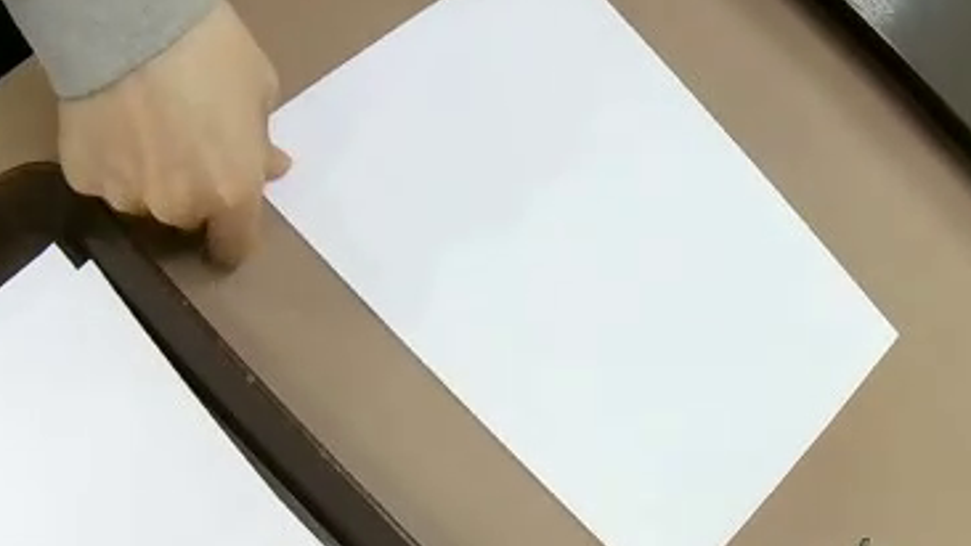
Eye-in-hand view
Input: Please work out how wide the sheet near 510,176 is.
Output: 304 mm
